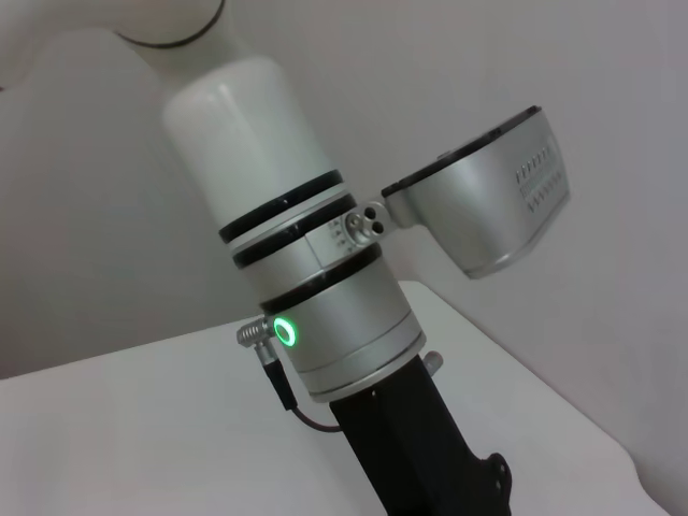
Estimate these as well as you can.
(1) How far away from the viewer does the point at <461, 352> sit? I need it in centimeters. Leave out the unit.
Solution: 71.1
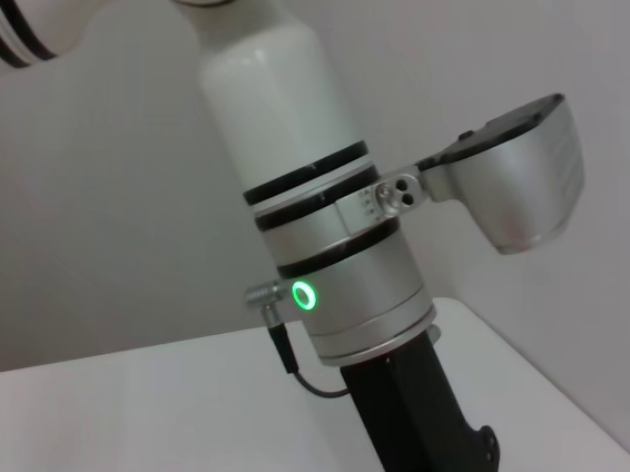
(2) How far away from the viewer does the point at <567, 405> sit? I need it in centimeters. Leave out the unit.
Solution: 64.1
